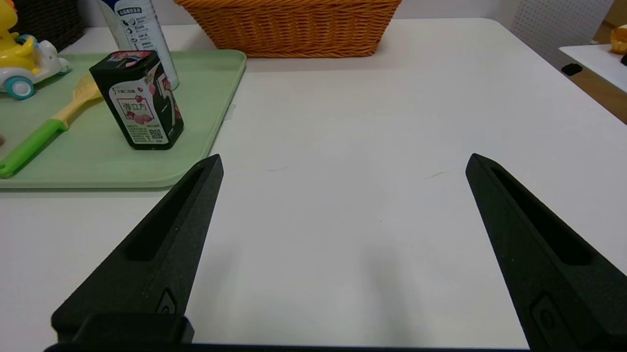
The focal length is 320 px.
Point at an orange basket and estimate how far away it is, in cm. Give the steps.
Position in the image: (273, 28)
Endpoints: (202, 28), (385, 28)
Apparent size = 385 - 202 = 183 px
Real size ≈ 24.1 cm
Distance from the camera = focal length * real size / apparent size = 320 * 24.1 / 183 = 42.1 cm
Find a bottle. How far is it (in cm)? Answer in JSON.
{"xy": [129, 15], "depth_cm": 31.2}
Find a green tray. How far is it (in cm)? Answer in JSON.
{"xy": [90, 159], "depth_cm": 28.1}
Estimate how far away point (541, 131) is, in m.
0.304
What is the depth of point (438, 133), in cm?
30.5
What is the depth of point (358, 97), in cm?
36.2
